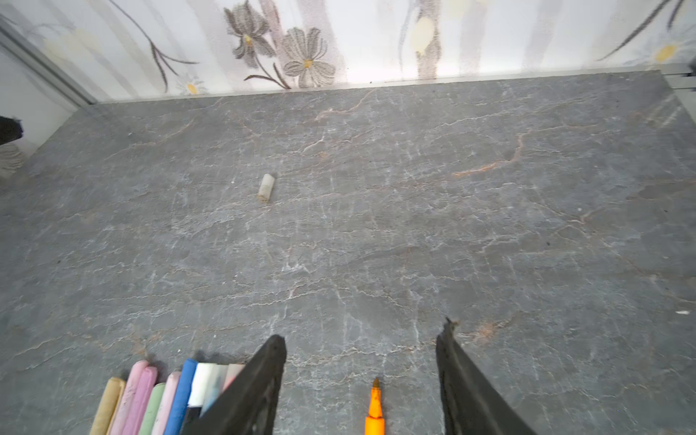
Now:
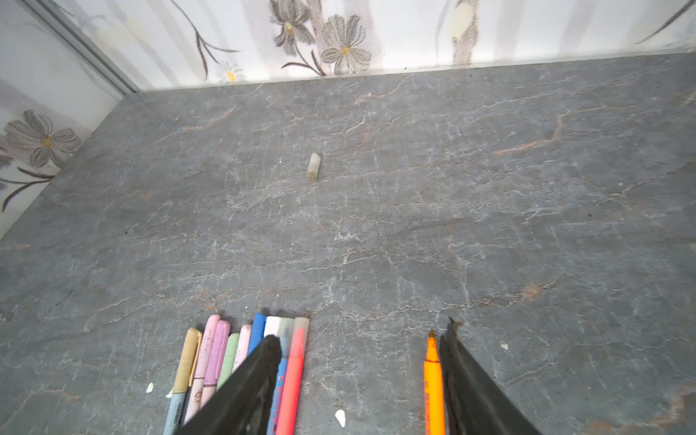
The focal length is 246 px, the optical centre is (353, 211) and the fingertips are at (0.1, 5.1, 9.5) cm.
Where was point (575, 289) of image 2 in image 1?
[530, 328]
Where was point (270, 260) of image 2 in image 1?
[211, 294]
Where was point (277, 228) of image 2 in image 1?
[222, 257]
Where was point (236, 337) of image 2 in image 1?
[161, 388]
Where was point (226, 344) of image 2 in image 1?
[149, 398]
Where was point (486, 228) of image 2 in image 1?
[441, 258]
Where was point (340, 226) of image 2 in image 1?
[289, 255]
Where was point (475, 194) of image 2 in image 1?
[431, 219]
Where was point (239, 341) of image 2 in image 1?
[163, 393]
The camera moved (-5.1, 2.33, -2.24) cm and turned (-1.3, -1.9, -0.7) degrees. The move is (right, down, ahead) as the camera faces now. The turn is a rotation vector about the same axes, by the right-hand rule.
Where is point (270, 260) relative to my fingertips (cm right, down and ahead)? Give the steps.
Match in image 1: (211, 294)
Lens distortion: small
With the camera's turn undone = (211, 294) rotated by (1.3, 1.9, 0.7) degrees = (222, 285)
Shift in x = 222 − 270 = -48 px
Pixels from centre = 222 − 353 = -131 px
Depth = (focal length × move right − pixels from centre × move ahead) / shift = (246 × (-5.1) − (-131) × (-2.24)) / (-48) = (-1254.6 − 293.44) / (-48) = -1548.04 / (-48) = 32.3 cm
Right of the camera ≈ -10.9 cm
Down from the camera ≈ 5.9 cm
Offset = (right, down, depth) − fingertips = (-10.9, 5.9, 32.3) − (0.1, 5.1, 9.5) = (-11.0, 0.8, 22.8) cm
Would closing now pinch that exact spot? no
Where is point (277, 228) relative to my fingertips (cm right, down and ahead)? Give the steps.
Match in image 1: (222, 257)
Lens distortion: small
With the camera's turn undone = (222, 257) rotated by (1.3, 1.9, 0.7) degrees = (232, 249)
Shift in x = 232 − 277 = -45 px
Pixels from centre = 232 − 353 = -121 px
Depth = (focal length × move right − pixels from centre × move ahead) / shift = (246 × (-5.1) − (-121) × (-2.24)) / (-45) = (-1254.6 − 271.04) / (-45) = -1525.64 / (-45) = 33.9 cm
Right of the camera = (x − centre x) × depth / focal length = (277 − 353) × 33.9 / 246 = -10.5 cm
Down from the camera = (y − centre y) × depth / focal length = (228 − 211) × 33.9 / 246 = 2.3 cm
Offset = (right, down, depth) − fingertips = (-10.5, 2.3, 33.9) − (0.1, 5.1, 9.5) = (-10.6, -2.8, 24.4) cm
Would closing now pinch that exact spot? no
